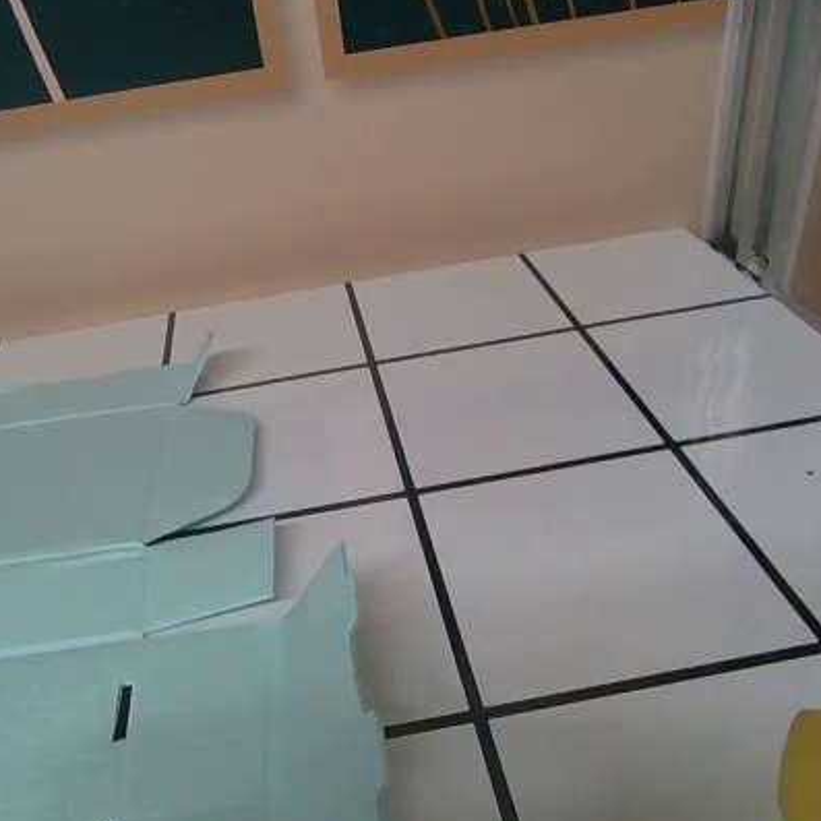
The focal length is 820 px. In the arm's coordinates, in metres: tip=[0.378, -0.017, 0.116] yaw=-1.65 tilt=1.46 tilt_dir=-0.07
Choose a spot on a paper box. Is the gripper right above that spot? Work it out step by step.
Paper box: at (7, 619)
Spot straight below the gripper: below the picture
Gap right in the picture: about -0.135 m
Gap up in the picture: about 0.143 m
Picture right, in the arm's axes = (cos(yaw), sin(yaw)) = (cos(-1.65), sin(-1.65)) = (-0.079, -0.997)
Picture up, in the arm's axes = (-sin(yaw), cos(yaw)) = (0.997, -0.079)
Move = gap right * picture right + gap up * picture up = -0.135 * (-0.079, -0.997) + 0.143 * (0.997, -0.079) = (0.153, 0.123) m
Goal = tip + move = (0.378, -0.017) + (0.153, 0.123) = (0.531, 0.106) m
Length of the move = sqrt(0.153^2 + 0.123^2) = 0.196 m
Lined up (within 0.02 m)? 0.196 >= 0.02, so no
